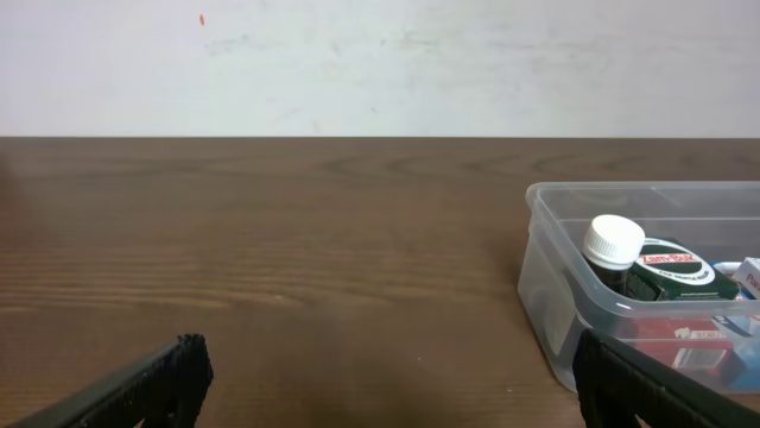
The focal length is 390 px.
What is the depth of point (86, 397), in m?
0.062
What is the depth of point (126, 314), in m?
0.309
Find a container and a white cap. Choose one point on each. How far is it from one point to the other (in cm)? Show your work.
Container: pixel (697, 334), depth ≈ 22.0 cm
White cap: pixel (613, 241), depth ≈ 22.3 cm
Gap in the image plane ≈ 7.1 cm
Depth gap = 22.3 - 22.0 = 0.3 cm
Total distance = √(gap in the image plane² + depth gap²) = √(7.1² + 0.3²) = 7.1 cm
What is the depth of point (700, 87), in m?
0.593
